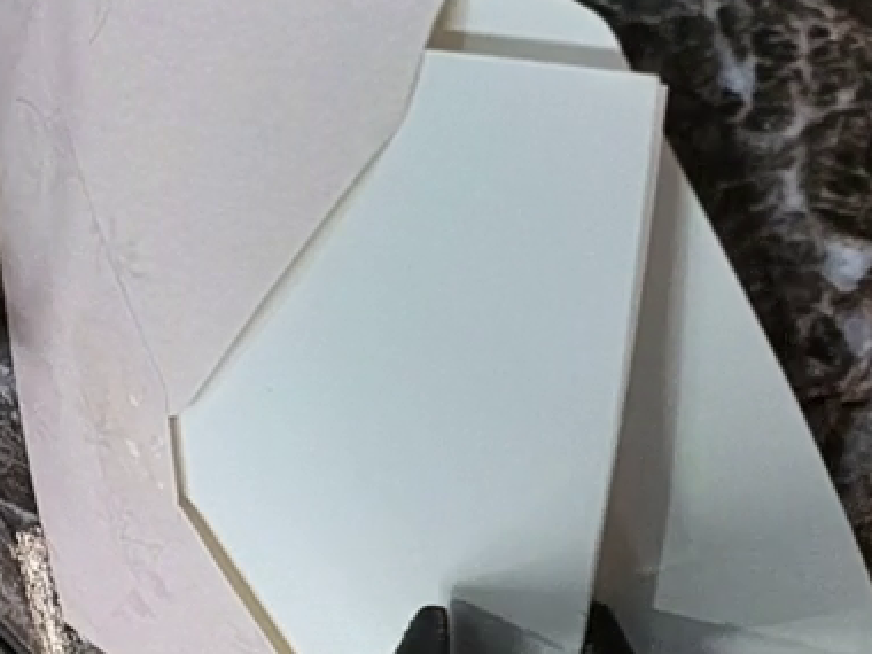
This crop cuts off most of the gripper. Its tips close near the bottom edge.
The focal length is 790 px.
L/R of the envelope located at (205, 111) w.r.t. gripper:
Left.
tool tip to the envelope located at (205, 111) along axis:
0.039 metres.
